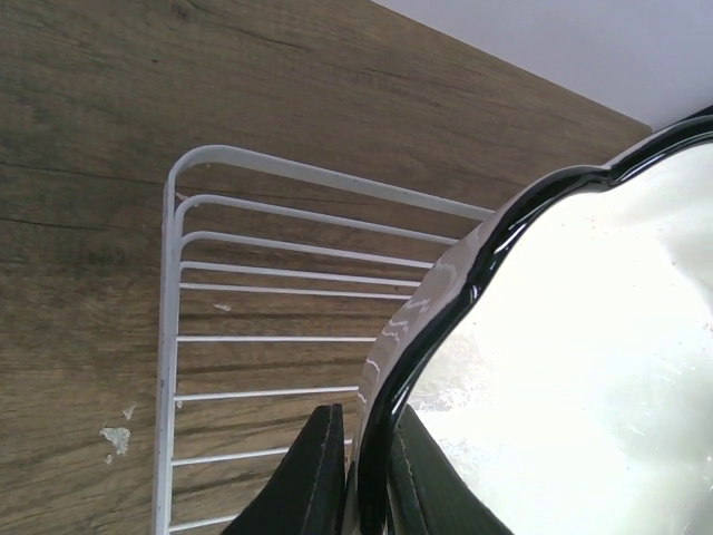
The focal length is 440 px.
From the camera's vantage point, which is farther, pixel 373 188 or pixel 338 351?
pixel 373 188

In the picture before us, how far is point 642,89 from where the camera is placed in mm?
614

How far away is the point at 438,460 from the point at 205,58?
0.322m

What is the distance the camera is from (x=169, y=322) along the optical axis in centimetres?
24.4

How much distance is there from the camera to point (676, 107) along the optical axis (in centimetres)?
66.6

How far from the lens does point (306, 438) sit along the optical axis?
75 millimetres

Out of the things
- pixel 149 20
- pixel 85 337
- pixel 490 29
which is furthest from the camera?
pixel 490 29

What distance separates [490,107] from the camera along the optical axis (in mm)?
478

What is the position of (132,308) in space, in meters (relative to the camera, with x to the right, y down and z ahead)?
(-0.125, 0.020, 0.238)

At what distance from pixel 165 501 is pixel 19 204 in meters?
0.170

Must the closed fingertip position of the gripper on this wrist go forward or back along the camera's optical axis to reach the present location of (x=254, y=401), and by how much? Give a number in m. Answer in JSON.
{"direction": "forward", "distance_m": 0.164}

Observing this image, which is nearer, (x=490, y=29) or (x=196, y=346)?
(x=196, y=346)

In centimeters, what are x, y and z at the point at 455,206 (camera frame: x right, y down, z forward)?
(8.4, -5.8, 39.0)

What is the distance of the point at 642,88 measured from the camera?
0.611 meters

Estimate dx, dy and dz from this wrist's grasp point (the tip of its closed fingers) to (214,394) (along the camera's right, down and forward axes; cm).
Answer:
(-8.4, 3.5, 15.2)

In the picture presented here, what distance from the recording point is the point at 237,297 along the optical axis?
0.271 metres

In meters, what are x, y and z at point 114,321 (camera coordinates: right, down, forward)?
(-0.132, 0.027, 0.231)

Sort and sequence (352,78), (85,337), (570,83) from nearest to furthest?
(85,337), (352,78), (570,83)

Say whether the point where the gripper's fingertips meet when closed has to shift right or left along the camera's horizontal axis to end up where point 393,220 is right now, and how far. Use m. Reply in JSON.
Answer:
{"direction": "right", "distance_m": 0.026}

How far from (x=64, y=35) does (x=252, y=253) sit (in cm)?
17.0

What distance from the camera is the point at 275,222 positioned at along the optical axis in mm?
299

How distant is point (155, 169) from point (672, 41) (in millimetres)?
609

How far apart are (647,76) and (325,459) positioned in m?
0.713

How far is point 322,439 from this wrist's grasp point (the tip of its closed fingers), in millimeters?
23

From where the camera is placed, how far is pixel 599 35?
500 millimetres

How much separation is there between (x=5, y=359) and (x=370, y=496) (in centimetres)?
21.3

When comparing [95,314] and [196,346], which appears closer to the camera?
[95,314]
